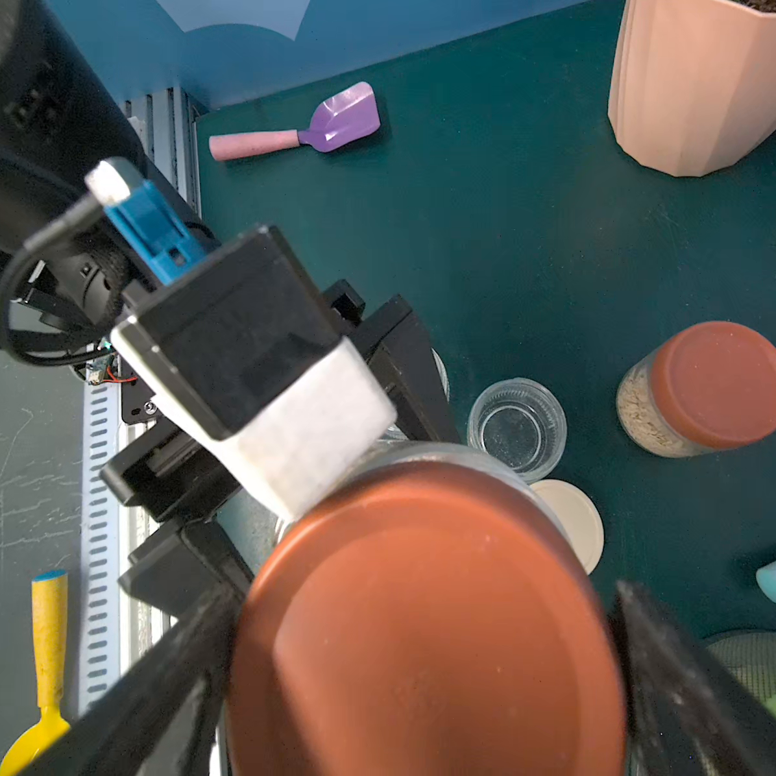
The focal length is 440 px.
<question>Is the red lid seen at <722, 387> less than 70 cm from the gripper's fingertips? (yes/no)</question>
<answer>yes</answer>
